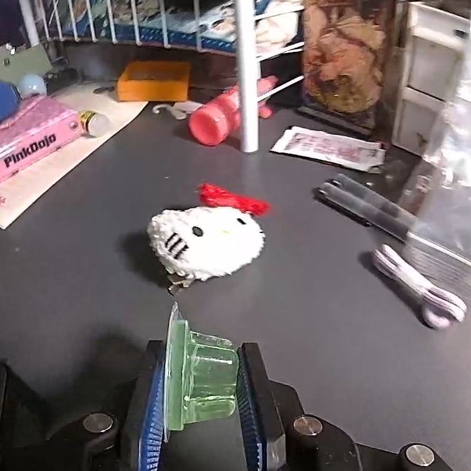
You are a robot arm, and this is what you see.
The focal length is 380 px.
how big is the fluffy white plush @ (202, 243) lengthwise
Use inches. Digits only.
2

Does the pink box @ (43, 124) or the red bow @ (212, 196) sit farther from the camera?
pink box

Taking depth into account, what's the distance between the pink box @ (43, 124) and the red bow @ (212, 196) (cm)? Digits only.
19

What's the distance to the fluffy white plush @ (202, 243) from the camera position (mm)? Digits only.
175

